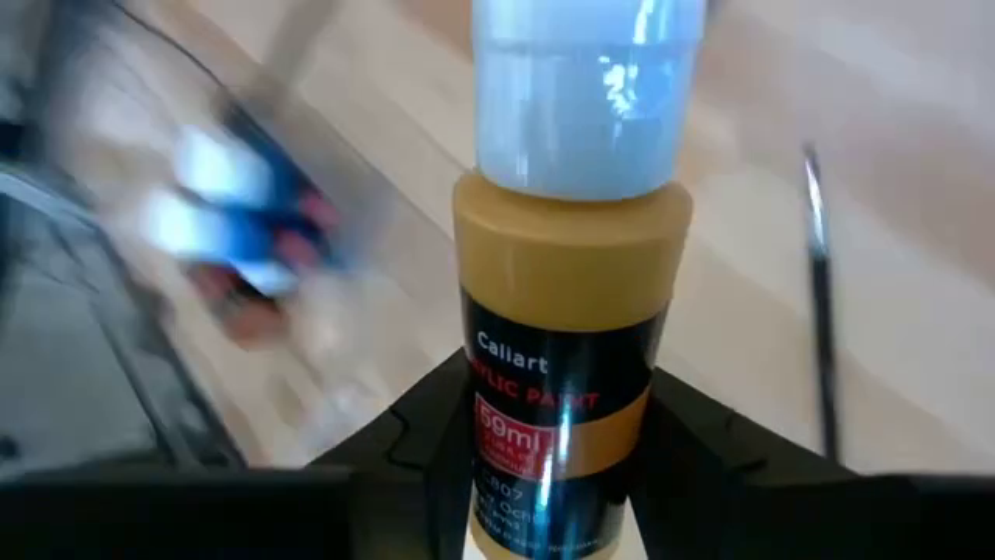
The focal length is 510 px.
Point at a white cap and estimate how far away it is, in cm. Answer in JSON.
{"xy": [588, 94], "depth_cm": 5.7}
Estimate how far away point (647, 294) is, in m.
0.07
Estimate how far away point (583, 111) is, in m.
0.06
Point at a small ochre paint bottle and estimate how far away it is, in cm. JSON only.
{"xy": [574, 296], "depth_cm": 6.5}
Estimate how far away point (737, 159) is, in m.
0.21
